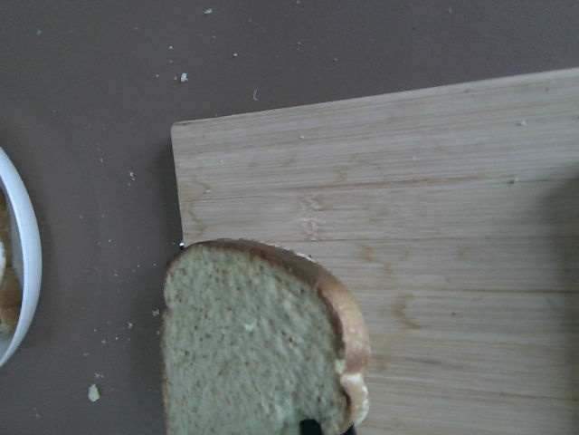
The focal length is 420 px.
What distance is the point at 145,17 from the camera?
23.7 cm

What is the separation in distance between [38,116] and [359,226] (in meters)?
0.22

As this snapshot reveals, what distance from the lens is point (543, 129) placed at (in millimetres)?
164

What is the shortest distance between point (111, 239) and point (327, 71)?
0.17m

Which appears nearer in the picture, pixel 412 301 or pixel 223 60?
pixel 412 301

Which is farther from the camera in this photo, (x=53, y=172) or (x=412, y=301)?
(x=53, y=172)

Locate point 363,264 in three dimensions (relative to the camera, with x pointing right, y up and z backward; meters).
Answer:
(0.033, -0.022, -0.192)

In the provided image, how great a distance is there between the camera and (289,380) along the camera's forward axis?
0.14 meters

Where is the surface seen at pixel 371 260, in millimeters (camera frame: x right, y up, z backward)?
(37, -20, -190)

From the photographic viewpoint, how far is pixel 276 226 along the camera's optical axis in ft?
0.67

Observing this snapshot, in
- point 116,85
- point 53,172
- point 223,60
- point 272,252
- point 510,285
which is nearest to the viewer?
point 272,252

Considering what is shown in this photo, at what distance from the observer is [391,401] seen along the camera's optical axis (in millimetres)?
196

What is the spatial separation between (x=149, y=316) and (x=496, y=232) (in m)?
0.20

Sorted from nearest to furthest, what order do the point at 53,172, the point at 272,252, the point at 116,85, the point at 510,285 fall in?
the point at 272,252 → the point at 510,285 → the point at 116,85 → the point at 53,172

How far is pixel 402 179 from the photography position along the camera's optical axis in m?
0.18

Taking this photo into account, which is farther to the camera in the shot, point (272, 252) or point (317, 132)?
point (317, 132)

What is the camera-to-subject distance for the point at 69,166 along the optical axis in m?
0.27

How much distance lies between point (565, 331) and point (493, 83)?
0.10 metres

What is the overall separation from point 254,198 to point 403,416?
12.4 cm

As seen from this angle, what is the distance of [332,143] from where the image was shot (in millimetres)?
192

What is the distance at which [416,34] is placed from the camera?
7.54 inches

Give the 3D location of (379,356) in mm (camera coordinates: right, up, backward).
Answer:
(41, -65, -194)

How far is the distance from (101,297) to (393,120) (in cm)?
21.2
